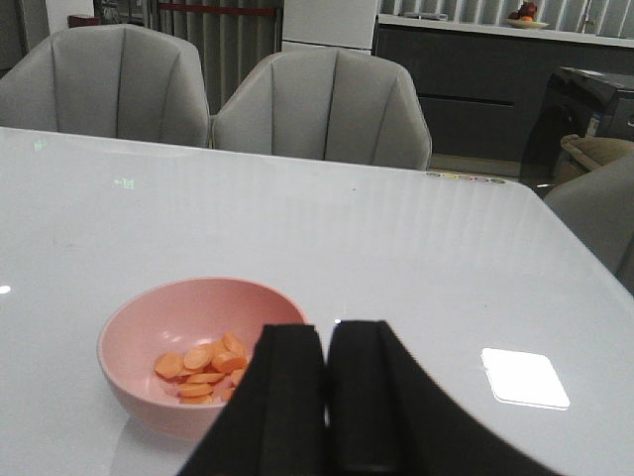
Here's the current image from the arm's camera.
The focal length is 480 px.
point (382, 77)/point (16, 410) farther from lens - point (382, 77)
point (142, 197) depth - 65.7 cm
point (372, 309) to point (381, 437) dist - 38.7 cm
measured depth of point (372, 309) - 46.5 cm
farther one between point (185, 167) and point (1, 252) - point (185, 167)
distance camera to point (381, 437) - 8.2 cm
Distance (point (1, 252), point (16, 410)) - 23.7 cm
